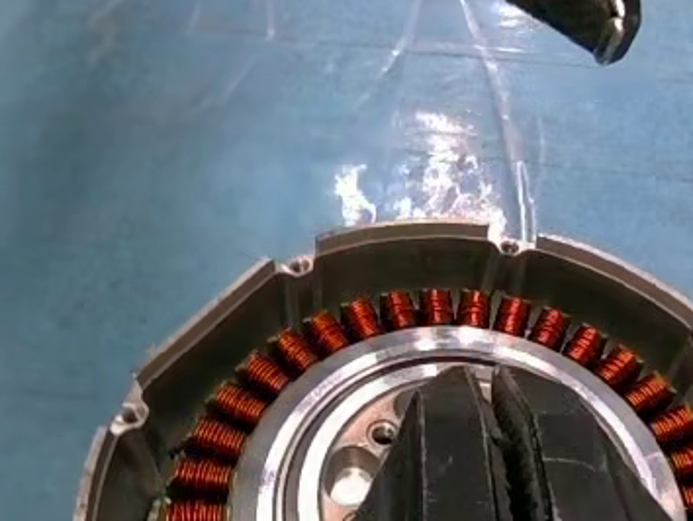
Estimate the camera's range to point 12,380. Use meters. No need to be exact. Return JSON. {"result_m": 0.15}
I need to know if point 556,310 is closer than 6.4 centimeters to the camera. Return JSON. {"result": false}
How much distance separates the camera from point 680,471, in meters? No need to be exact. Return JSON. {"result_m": 0.10}
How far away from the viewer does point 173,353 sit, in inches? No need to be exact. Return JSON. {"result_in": 4}
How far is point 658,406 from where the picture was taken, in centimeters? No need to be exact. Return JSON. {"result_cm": 11}
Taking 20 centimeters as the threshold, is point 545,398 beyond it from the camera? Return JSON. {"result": false}
